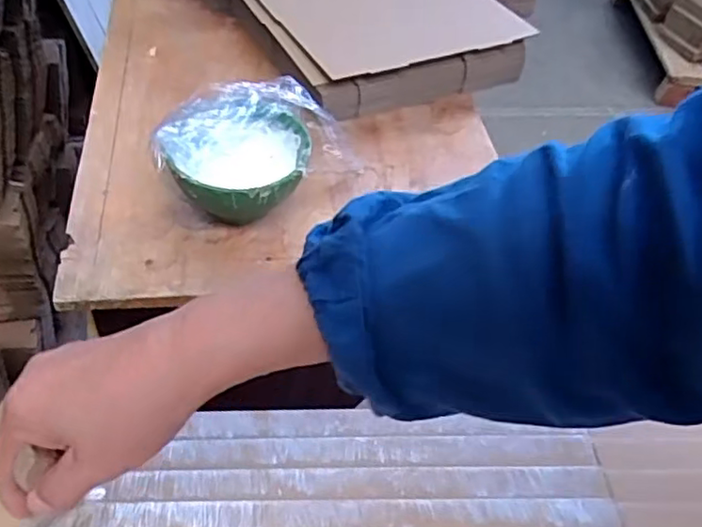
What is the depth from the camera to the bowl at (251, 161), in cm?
60.0
